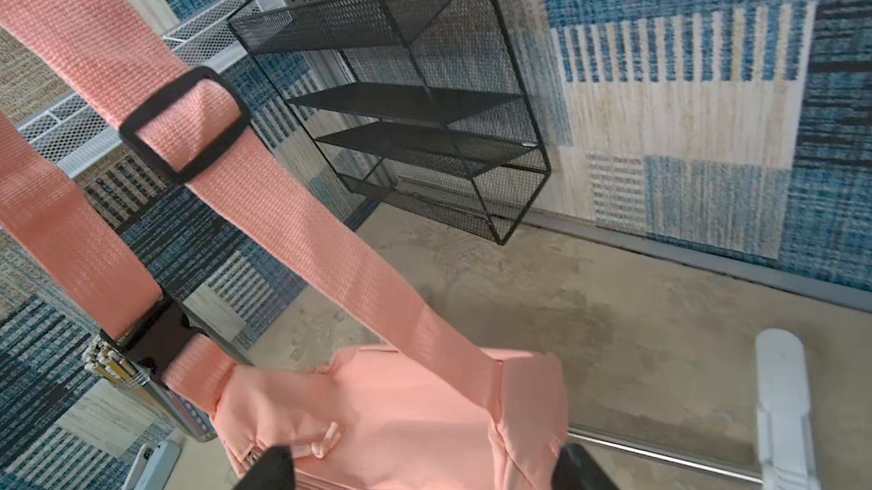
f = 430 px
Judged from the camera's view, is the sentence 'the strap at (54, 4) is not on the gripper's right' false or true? true
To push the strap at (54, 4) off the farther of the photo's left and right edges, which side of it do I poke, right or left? left
